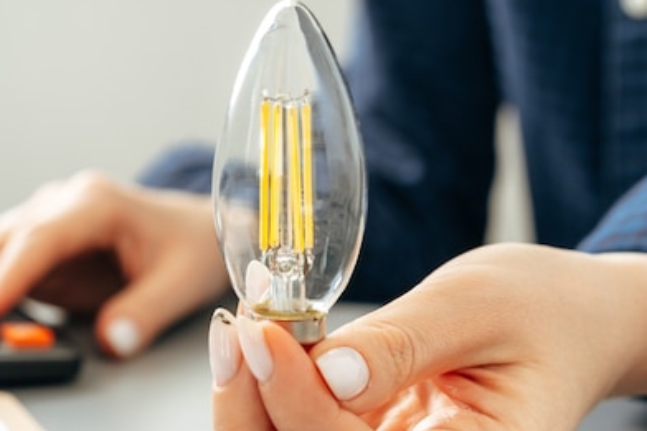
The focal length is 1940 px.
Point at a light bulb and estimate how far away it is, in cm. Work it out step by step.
Location: (291, 175)
Edge pixels: (288, 0), (301, 341)
Apparent span = √((301 - 288)² + (341 - 0)²) = 341 px
Physical span ≈ 8.2 cm
Distance = focal length · physical span / apparent span = 1940 · 8.2 / 341 = 46.7 cm
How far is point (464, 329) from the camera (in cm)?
46.2
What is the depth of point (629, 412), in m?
0.62
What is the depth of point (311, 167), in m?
0.46
